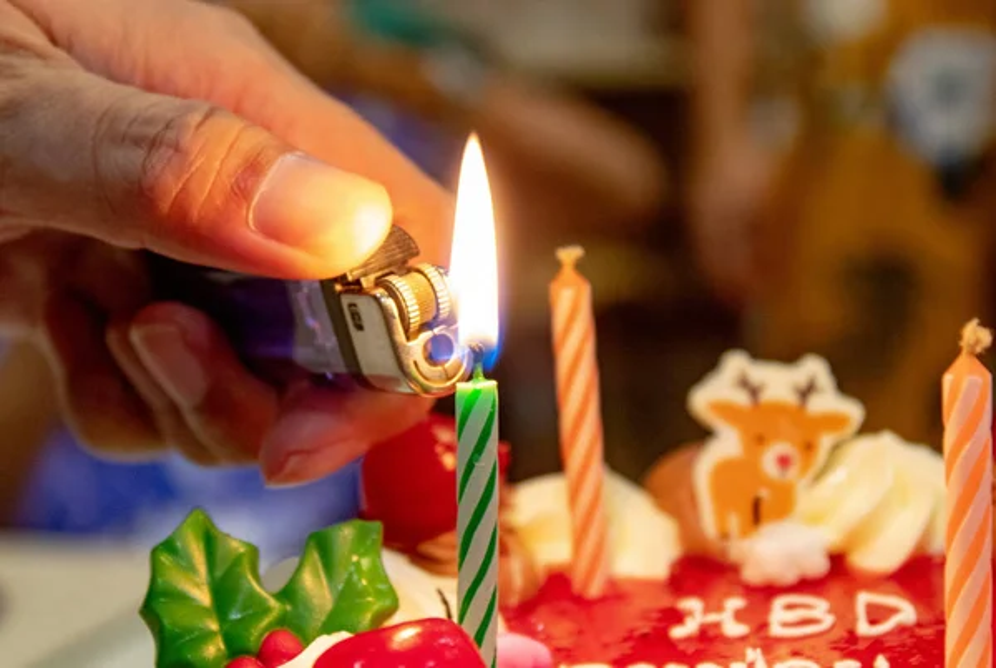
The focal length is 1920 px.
Looking at this photo, what's the depth of the flame in cm? Digits only.
23.1
Please tell me the depth of the orange striped candle at column 580, row 422 as seen from the camera. Give it in cm. Digits only.
28.5
what is distance of the reindeer cake decoration at column 764, row 437 to the camera
Give it in cm. Digits only.
29.2
Can you estimate how far the reindeer cake decoration at column 764, row 437 is from the lighter at column 336, row 319 in cm? Digits only.
7.5
Estimate, in the real 3D scene, the distance from the orange striped candle at column 580, row 422 to the flame at column 475, row 253. Give it in cm. Digits only.
6.0
What's the depth of the white cream decoration at column 626, row 527 in this frame in cm? Digits only.
30.3
